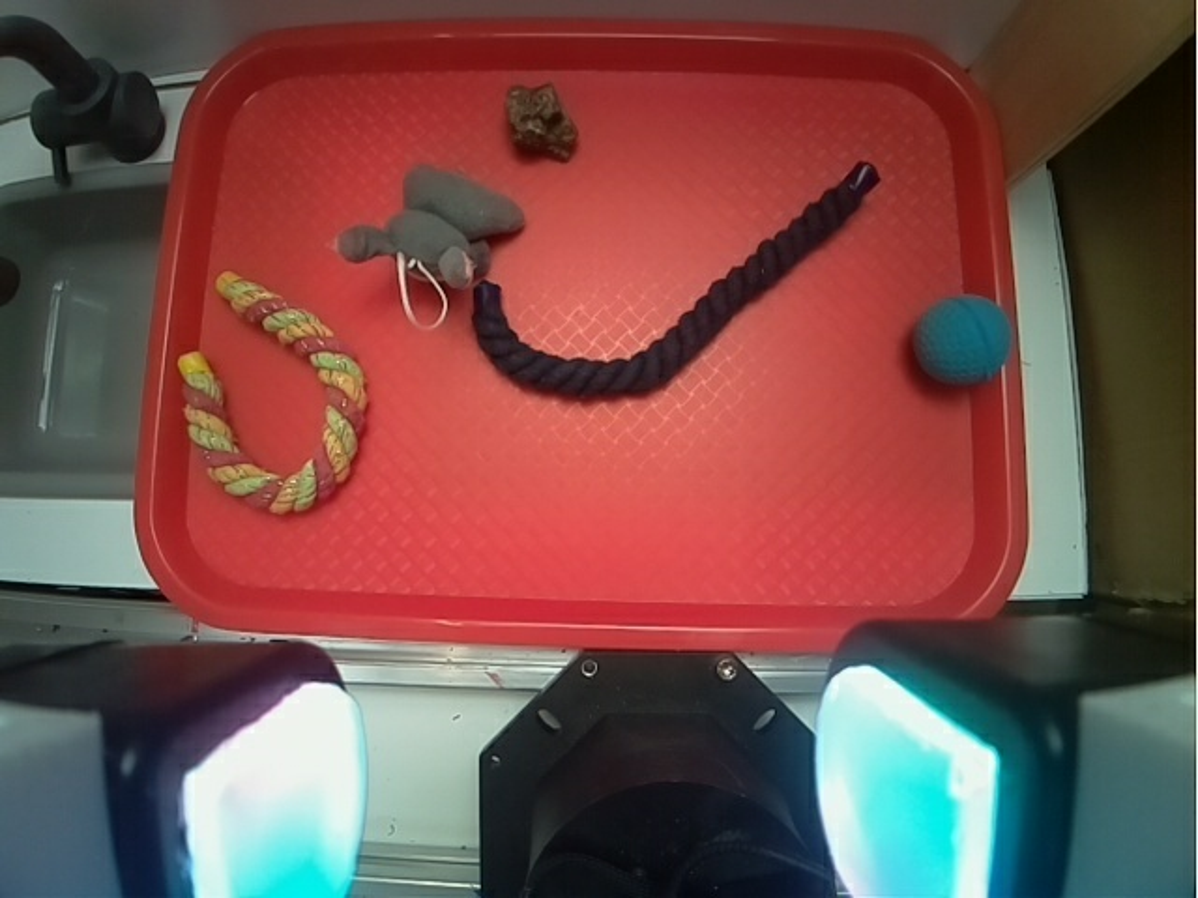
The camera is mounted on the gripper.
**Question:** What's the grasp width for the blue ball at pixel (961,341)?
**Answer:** ~4.0 cm

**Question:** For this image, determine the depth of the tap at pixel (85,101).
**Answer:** ~27.3 cm

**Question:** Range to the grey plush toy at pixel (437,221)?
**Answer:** ~26.4 cm

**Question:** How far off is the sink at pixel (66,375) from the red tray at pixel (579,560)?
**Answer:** ~27.7 cm

